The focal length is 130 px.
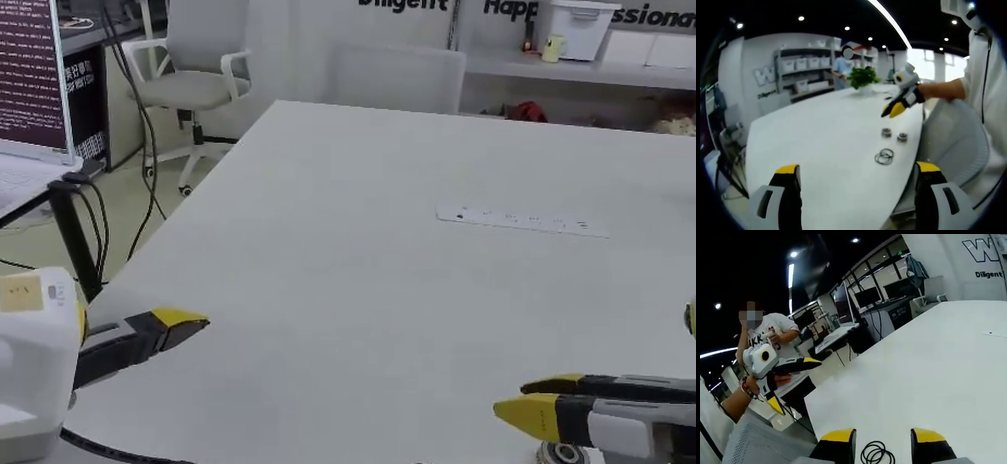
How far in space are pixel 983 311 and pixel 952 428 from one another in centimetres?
67.6

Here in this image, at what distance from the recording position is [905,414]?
223 mm

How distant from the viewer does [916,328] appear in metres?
0.602

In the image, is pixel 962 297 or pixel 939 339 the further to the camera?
pixel 962 297

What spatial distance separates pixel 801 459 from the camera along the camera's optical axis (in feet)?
0.177

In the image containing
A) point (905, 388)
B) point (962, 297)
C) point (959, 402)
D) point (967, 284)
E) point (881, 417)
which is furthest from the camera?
point (962, 297)

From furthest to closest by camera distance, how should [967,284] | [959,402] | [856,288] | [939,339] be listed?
[856,288], [967,284], [939,339], [959,402]

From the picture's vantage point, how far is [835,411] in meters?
0.339

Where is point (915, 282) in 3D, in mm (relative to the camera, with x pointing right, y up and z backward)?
(1045, 1244, -2021)

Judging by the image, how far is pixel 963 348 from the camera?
0.969 ft

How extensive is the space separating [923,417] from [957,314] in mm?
618

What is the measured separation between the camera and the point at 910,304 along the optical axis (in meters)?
2.126

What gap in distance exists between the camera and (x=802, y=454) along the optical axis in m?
0.199

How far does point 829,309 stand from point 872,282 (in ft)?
6.963

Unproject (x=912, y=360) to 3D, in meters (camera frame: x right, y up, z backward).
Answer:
(0.178, -0.032, -0.377)

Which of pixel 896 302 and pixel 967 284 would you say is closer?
pixel 967 284

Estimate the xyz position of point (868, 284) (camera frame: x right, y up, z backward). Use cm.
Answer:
(42.7, 228.3, -432.2)

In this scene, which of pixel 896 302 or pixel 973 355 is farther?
pixel 896 302

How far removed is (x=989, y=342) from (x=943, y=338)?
0.581ft

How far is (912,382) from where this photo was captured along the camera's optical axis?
0.965 feet

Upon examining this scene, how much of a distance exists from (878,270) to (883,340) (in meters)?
3.916

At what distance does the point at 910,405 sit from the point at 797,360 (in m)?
0.289

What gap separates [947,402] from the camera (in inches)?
7.50
